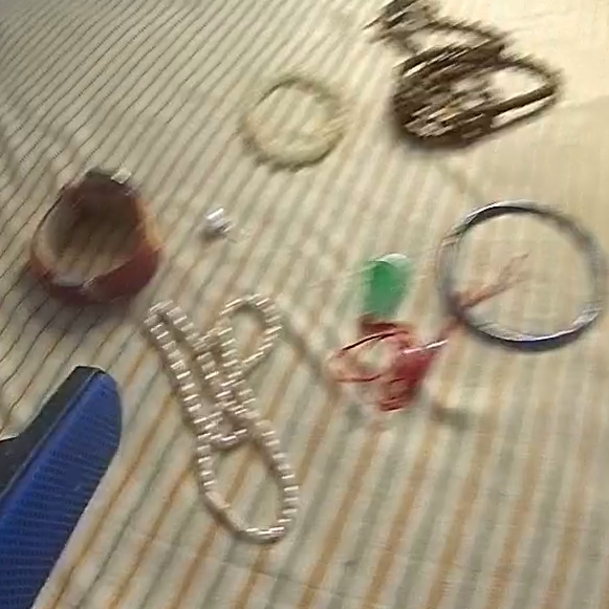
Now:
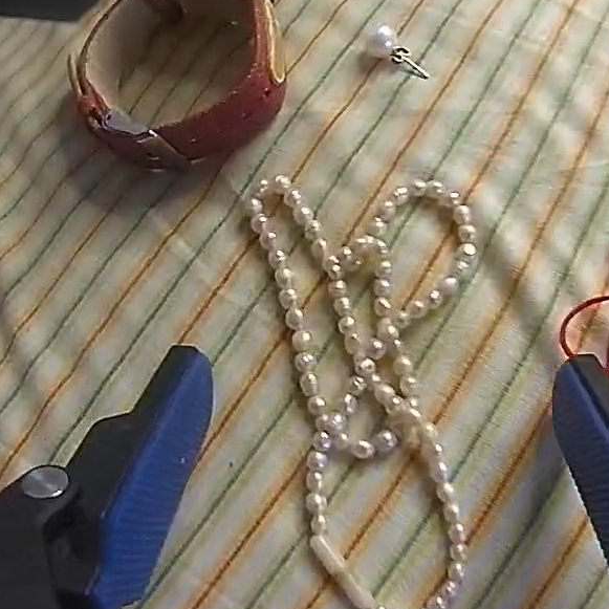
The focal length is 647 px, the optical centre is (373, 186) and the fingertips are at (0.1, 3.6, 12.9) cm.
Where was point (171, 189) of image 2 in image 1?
[100, 317]
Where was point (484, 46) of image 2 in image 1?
[277, 215]
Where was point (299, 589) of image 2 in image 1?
[203, 527]
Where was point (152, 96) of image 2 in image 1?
[80, 264]
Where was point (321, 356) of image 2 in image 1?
[199, 396]
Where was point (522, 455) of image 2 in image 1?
[317, 434]
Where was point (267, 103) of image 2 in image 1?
[151, 262]
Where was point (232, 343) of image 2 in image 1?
[147, 397]
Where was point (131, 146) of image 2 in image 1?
[71, 294]
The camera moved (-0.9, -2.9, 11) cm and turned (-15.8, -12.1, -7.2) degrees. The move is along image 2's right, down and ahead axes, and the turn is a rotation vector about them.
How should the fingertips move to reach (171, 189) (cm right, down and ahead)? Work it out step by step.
Match in image 1: (100, 317)
Lens distortion: too large to triangulate
Estimated depth ≈ 15.5 cm
Right of the camera ≈ -5.0 cm
Down from the camera ≈ 0.1 cm
Offset = (right, down, depth) - fingertips = (-5.0, 0.1, 15.5) - (0.1, 3.6, 12.9) = (-5.1, -3.5, 2.6) cm
If I closed now, would that point be between the fingertips? no
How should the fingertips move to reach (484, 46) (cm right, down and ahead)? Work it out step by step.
Match in image 1: (277, 215)
Lens distortion: too large to triangulate
Estimated depth ≈ 16.4 cm
Right of the camera = (x - centre x) × depth / focal length = (484 - 373) × 16.4 / 647 = 2.8 cm
Down from the camera = (y - centre y) × depth / focal length = (46 - 186) × 16.4 / 647 = -3.5 cm
Offset = (right, down, depth) - fingertips = (2.8, -3.5, 16.4) - (0.1, 3.6, 12.9) = (2.7, -7.1, 3.5) cm
If I closed now, would that point be between the fingertips? no
